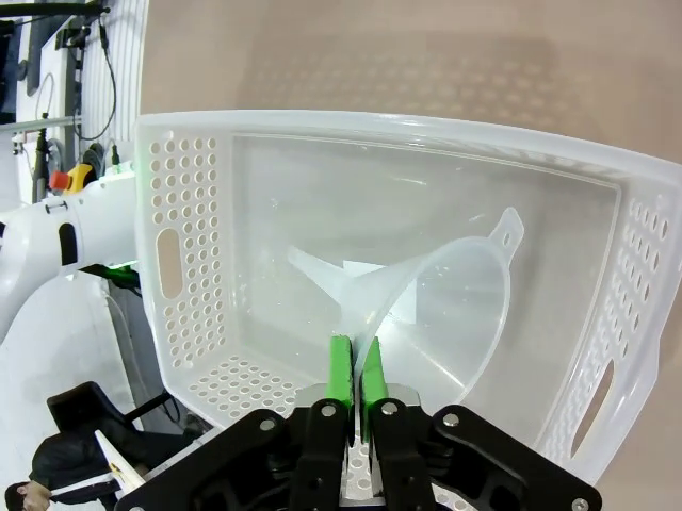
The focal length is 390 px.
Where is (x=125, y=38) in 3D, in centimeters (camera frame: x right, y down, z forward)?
(-39.9, -40.2, 53.9)

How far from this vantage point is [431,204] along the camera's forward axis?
21.0cm

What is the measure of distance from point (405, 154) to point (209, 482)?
18.6 cm

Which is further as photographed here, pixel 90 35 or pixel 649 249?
pixel 90 35

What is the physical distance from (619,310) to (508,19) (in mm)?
151

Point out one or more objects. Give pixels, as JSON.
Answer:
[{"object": "clear funnel", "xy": [453, 303]}]

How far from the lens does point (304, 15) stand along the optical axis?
0.215 m

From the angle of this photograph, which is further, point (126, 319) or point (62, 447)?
point (126, 319)

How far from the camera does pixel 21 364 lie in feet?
5.903

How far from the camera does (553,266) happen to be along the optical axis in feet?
0.601

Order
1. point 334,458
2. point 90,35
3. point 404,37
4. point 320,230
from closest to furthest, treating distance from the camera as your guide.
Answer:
point 334,458 < point 404,37 < point 320,230 < point 90,35

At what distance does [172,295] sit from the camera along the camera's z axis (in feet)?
0.878

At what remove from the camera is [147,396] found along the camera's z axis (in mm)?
2683

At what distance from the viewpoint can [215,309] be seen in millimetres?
308

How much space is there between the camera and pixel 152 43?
297 millimetres

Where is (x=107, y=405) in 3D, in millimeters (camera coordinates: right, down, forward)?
(-1340, 823, 1780)

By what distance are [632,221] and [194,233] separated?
276mm

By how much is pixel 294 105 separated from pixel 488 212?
0.140 metres
